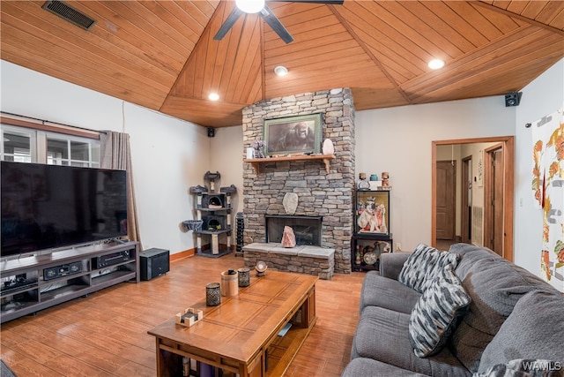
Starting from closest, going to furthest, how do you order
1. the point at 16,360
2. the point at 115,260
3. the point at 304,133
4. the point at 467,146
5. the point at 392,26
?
the point at 16,360 → the point at 392,26 → the point at 115,260 → the point at 304,133 → the point at 467,146

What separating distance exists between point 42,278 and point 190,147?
3.14 meters

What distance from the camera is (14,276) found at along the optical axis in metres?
2.59

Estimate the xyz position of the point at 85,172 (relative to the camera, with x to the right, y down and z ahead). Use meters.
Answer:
(-2.39, -0.19, 3.15)

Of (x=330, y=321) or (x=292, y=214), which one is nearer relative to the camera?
(x=330, y=321)

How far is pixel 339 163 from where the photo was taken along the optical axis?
12.8 ft

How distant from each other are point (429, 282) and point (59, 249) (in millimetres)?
3805

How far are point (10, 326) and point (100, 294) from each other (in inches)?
31.7

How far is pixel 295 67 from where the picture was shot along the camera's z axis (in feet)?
11.0

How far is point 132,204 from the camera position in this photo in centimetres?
381

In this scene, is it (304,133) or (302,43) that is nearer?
(302,43)

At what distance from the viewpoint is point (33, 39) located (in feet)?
8.14

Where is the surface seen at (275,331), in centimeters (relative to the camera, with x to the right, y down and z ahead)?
(-4, 87, 157)

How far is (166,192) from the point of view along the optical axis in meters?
4.63

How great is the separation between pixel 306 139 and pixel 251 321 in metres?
2.92

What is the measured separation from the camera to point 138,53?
9.52ft

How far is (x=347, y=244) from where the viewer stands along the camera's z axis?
388 centimetres

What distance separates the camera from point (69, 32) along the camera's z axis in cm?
247

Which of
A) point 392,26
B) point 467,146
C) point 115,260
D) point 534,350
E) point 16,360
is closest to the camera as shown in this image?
point 534,350

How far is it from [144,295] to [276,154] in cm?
264

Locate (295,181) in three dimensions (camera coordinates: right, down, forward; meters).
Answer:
(0.22, -0.11, 4.21)

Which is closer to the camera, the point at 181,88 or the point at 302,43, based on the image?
the point at 302,43

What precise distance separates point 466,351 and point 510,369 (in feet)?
1.98
